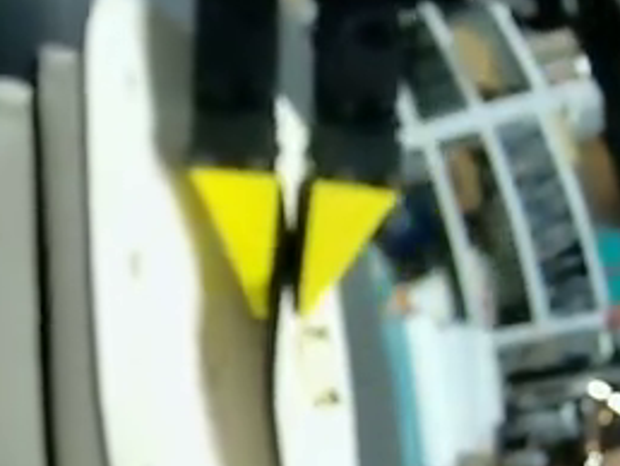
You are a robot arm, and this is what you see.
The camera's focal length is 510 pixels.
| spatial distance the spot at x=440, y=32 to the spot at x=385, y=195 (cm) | 328.3 |
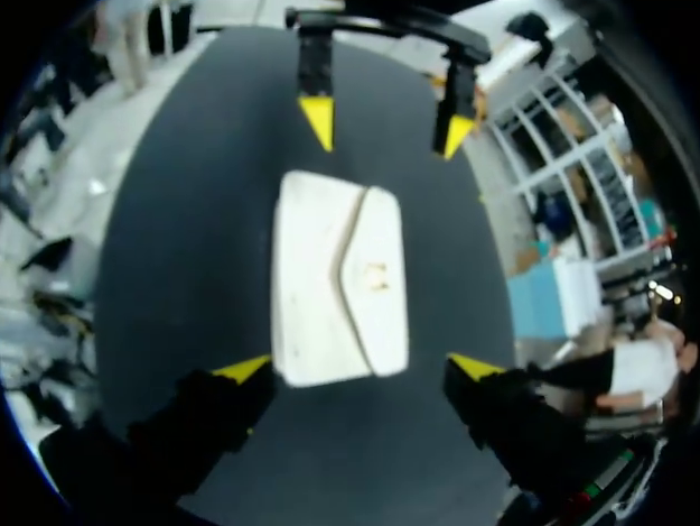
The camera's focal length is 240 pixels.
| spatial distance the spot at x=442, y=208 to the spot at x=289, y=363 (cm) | 36.5 |
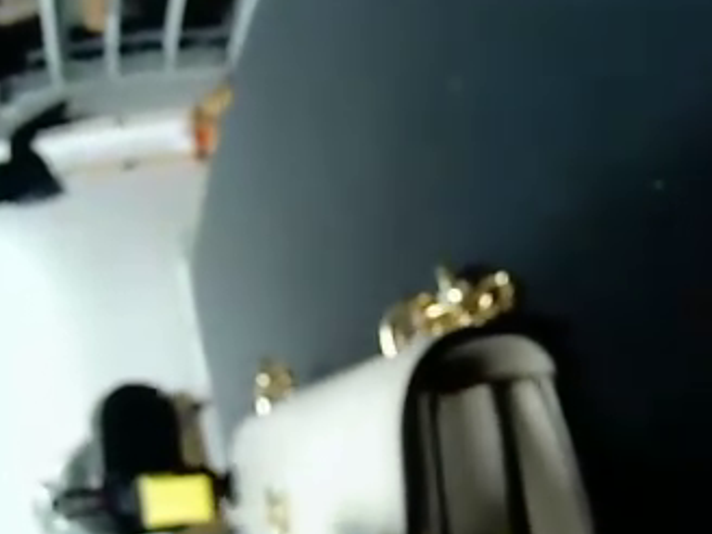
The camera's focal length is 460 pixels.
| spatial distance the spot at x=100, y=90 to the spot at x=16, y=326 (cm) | 178.4 |
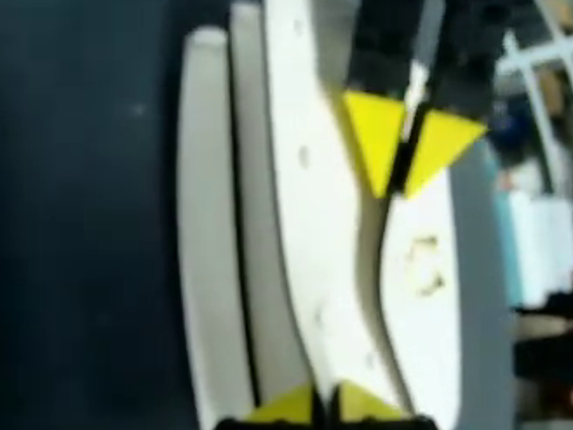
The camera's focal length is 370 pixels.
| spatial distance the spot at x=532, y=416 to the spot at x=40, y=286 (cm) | 377.1 |
